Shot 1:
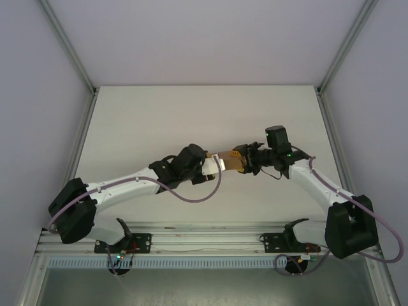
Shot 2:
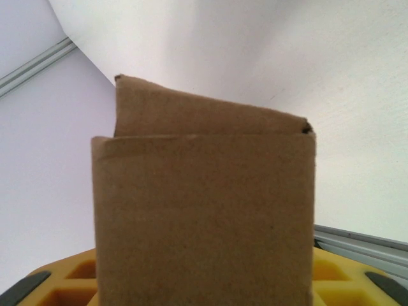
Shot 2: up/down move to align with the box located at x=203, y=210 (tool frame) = Up by 4.0 centimetres.
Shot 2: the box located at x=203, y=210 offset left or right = Left by 0.1 centimetres.
